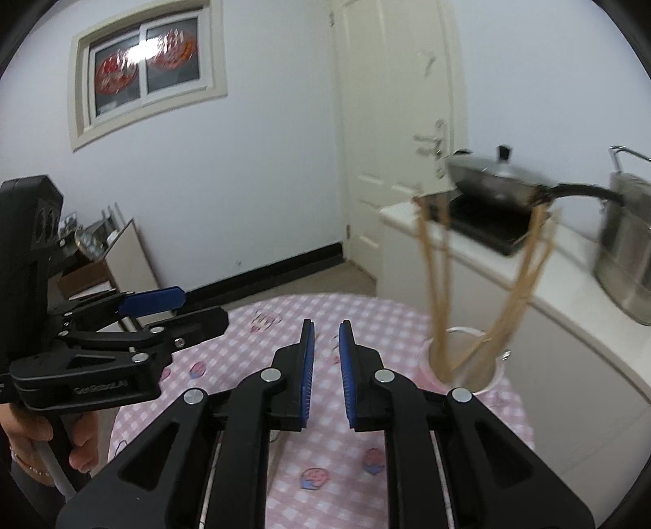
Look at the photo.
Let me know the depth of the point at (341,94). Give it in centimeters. 130.0cm
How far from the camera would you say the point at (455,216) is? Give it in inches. 18.6in
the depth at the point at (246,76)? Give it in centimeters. 111.9cm
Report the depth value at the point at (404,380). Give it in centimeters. 7.5cm
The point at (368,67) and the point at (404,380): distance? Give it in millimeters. 1446mm
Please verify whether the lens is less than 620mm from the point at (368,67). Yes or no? no
